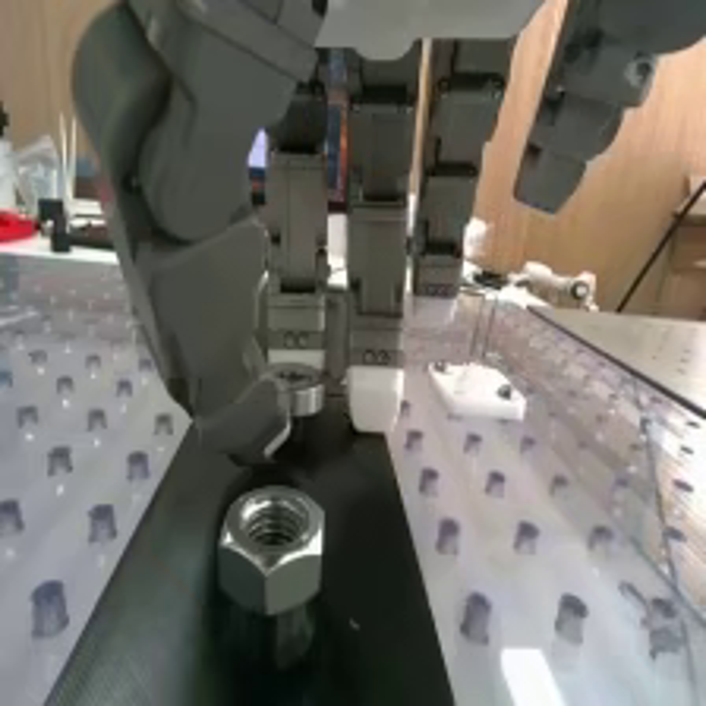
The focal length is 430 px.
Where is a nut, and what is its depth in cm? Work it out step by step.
Position in the image: (275, 553)
Endpoints: (219, 549), (319, 549)
Apparent span = 319 - 219 = 100 px
Real span ≈ 1.8 cm
Distance = focal length · real span / apparent span = 430 · 1.8 / 100 = 7.7 cm
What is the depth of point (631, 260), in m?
2.826
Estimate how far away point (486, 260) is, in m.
2.720
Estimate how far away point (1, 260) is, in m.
0.357
